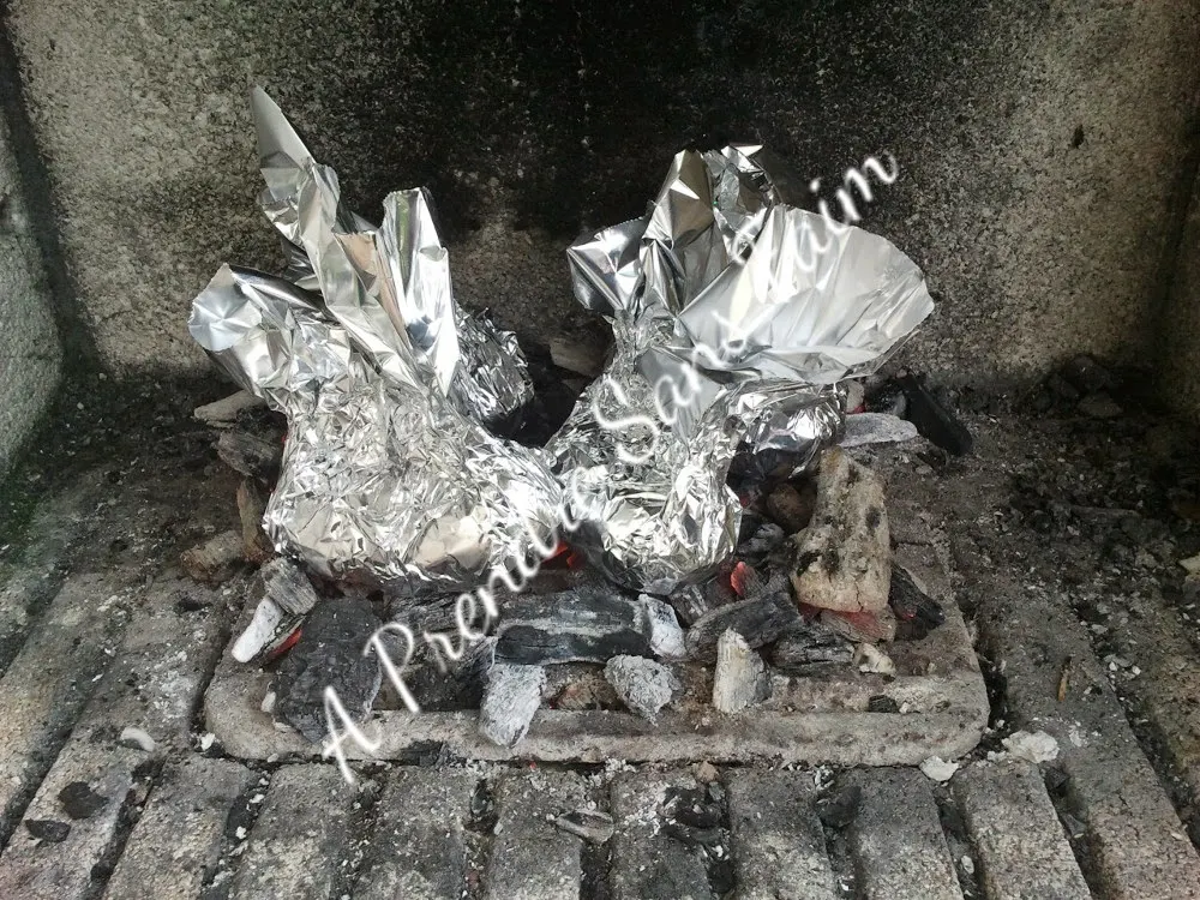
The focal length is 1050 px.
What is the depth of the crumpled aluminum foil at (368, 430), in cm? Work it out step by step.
Opposite edges: (192, 302), (545, 557)
Real span ≈ 22.4 cm
Apparent span = √((545 - 192)² + (557 - 302)²) = 435 px
Distance = focal length × real span / apparent span = 1050 × 22.4 / 435 = 54.1 cm
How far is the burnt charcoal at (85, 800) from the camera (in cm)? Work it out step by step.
Opposite edges: (65, 786), (94, 815)
Real span ≈ 1.9 cm
Apparent span = √((94 - 65)² + (815 - 786)²) = 41 px
Distance = focal length × real span / apparent span = 1050 × 1.9 / 41 = 48.7 cm
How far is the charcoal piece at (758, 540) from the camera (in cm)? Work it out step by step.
Opposite edges: (738, 537), (786, 537)
Real span ≈ 2.7 cm
Apparent span = 786 - 738 = 48 px
Distance = focal length × real span / apparent span = 1050 × 2.7 / 48 = 59.1 cm
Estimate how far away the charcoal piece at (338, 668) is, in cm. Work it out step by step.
Opposite edges: (325, 600), (325, 737)
Real span ≈ 6.8 cm
Apparent span = 737 - 600 = 137 px
Distance = focal length × real span / apparent span = 1050 × 6.8 / 137 = 52.1 cm
